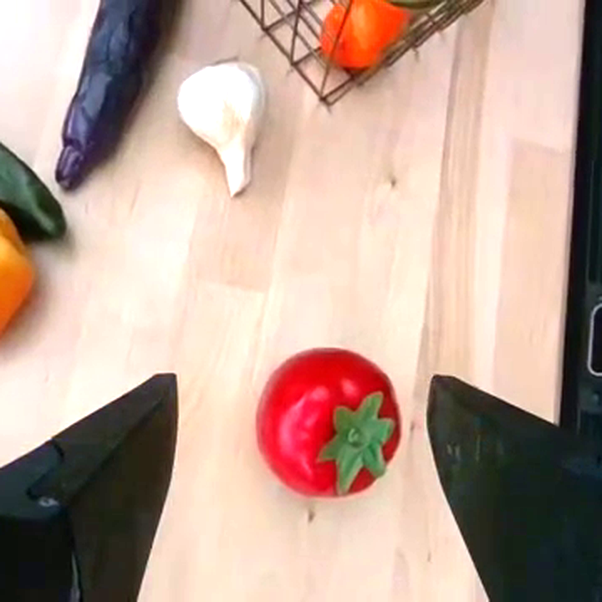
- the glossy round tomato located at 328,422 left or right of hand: Right
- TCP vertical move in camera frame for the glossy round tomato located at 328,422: Down
